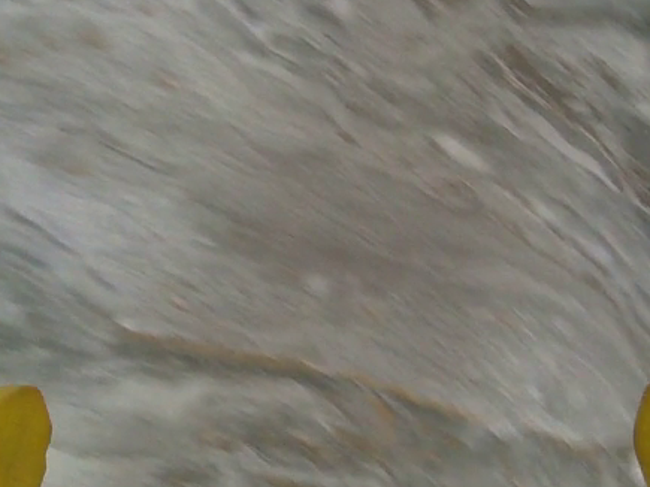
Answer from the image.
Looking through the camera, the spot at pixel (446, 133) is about 32.1 centimetres away.
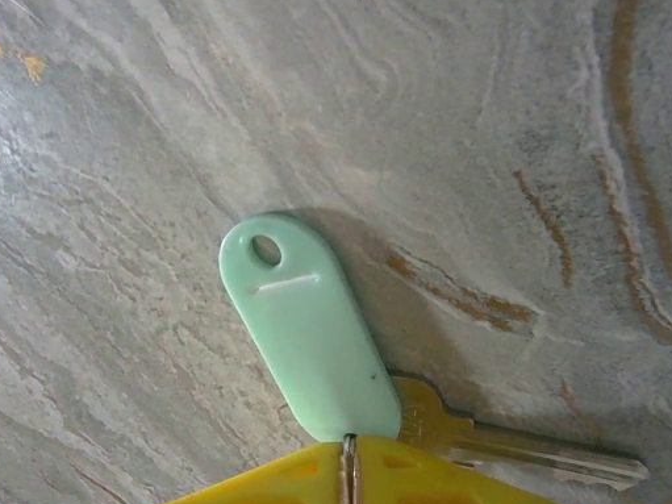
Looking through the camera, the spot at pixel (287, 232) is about 8.1 centimetres away.
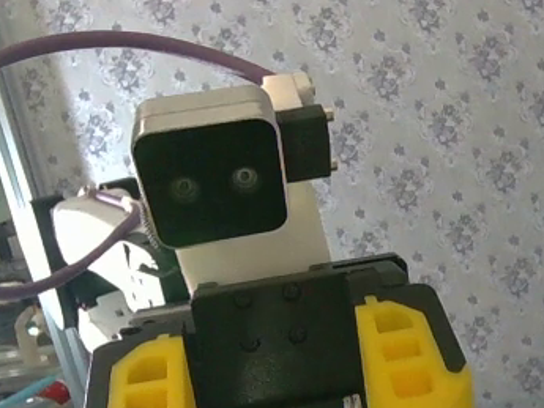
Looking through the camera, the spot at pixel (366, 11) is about 68.6 centimetres away.
